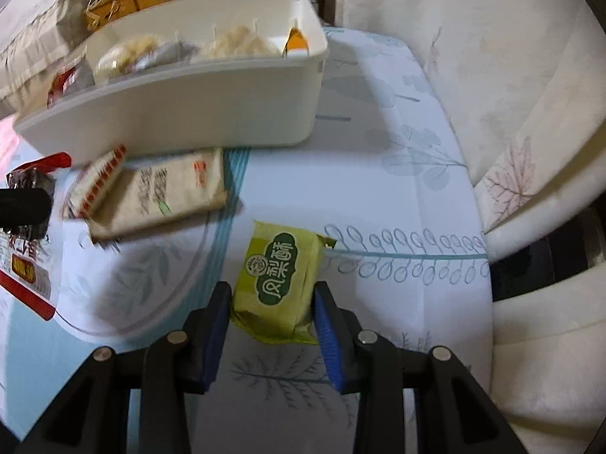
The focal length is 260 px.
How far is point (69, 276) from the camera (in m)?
0.167
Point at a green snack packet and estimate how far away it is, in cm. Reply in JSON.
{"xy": [280, 272], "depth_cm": 11.8}
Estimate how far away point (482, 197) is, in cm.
16.5
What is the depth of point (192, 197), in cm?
17.1
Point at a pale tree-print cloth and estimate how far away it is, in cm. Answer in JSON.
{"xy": [396, 183], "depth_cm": 18.6}
